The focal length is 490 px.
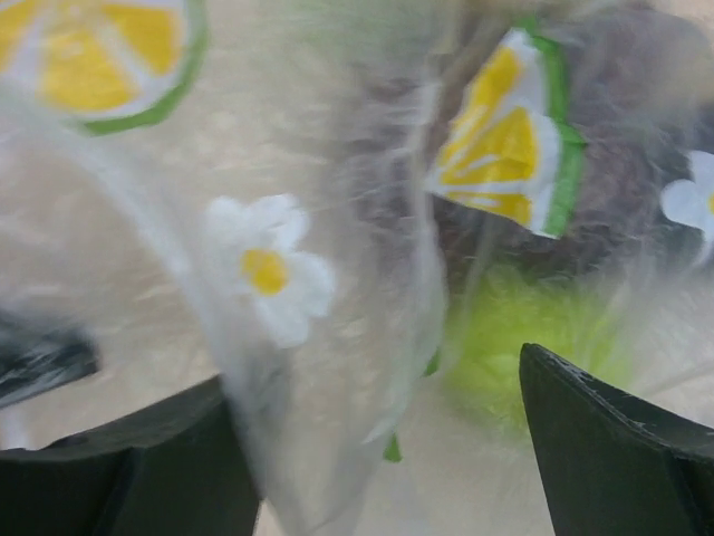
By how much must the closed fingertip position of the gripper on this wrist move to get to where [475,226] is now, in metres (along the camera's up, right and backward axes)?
(0.046, 0.036, -0.055)

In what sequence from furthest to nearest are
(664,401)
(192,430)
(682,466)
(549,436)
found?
(664,401) > (549,436) > (192,430) > (682,466)

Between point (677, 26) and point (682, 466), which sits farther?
point (677, 26)

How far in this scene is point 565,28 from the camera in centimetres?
20.1

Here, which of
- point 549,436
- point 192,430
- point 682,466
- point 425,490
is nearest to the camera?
point 682,466

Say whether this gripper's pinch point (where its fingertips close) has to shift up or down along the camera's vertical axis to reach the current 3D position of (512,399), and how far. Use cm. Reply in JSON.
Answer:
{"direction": "down", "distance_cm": 3.0}

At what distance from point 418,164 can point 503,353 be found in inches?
3.50

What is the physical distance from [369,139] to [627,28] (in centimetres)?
12.3

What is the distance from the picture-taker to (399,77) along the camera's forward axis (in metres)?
0.211

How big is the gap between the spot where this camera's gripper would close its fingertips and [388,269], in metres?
0.066

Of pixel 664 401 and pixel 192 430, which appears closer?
pixel 192 430

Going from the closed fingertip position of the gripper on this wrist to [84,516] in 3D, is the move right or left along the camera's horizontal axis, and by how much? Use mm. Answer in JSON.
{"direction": "left", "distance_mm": 46}

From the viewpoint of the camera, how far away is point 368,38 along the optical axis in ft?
0.721

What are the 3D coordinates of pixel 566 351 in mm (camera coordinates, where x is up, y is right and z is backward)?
(-36, 89, -198)

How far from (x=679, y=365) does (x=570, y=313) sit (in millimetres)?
53

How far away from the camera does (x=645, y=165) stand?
195mm

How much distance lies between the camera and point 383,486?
0.224 metres

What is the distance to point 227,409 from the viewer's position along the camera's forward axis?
0.101 metres

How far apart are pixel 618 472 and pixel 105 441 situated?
8.2 centimetres

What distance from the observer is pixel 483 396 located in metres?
0.210

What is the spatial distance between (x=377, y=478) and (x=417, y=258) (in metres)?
0.105

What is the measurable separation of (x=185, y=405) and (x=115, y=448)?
0.025 metres

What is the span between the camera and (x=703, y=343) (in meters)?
0.192

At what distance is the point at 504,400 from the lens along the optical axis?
0.208m

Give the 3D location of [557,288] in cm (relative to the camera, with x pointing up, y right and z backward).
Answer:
(-0.9, 8.6, -19.9)

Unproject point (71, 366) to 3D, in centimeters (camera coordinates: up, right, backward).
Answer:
(-3.1, -9.0, -16.3)

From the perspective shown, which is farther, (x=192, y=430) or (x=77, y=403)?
(x=77, y=403)
